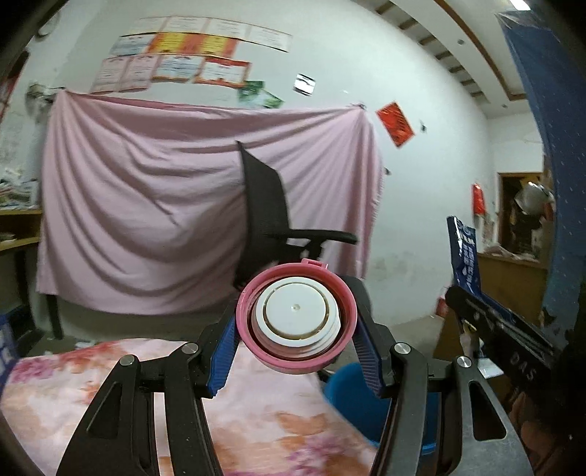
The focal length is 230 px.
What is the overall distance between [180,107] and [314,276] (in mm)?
1093

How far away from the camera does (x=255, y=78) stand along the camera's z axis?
3.226 feet

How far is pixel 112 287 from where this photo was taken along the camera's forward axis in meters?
0.76

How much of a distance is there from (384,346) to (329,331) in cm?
2.6

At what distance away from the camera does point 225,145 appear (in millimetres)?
949

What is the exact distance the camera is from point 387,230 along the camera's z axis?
1.47 meters

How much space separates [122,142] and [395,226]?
68.40 inches

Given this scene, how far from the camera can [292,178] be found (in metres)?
1.11

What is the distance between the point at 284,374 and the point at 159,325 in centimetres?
96.9

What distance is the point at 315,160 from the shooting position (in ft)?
3.80

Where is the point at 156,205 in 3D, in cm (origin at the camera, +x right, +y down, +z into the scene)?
(-60.4, -18.3, 84.8)

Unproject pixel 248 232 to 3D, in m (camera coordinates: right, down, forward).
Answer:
(-0.131, -0.042, 0.642)

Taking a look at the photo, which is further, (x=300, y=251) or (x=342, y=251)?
(x=342, y=251)

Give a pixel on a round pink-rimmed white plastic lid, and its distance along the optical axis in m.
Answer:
[296, 318], 0.096 m

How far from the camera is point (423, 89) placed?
1.55 meters

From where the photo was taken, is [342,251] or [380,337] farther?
[342,251]

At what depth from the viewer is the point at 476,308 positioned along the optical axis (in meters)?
0.11

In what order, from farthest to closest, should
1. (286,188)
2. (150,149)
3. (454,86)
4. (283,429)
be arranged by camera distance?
(454,86) → (286,188) → (150,149) → (283,429)
